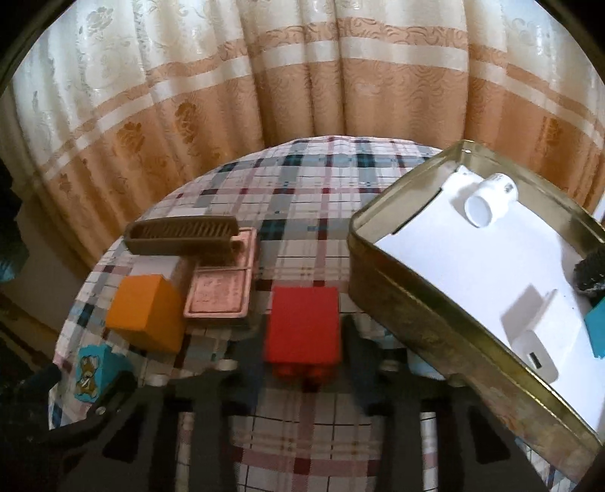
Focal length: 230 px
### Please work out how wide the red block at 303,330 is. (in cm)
The width of the red block at 303,330 is 3.2 centimetres.

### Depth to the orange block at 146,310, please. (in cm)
The camera sees the orange block at 146,310 at a depth of 10.3 centimetres.

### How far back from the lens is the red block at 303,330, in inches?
The red block at 303,330 lies at roughly 3.8 inches from the camera.

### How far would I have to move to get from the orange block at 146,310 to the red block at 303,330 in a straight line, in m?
The straight-line distance between the orange block at 146,310 and the red block at 303,330 is 0.086 metres.

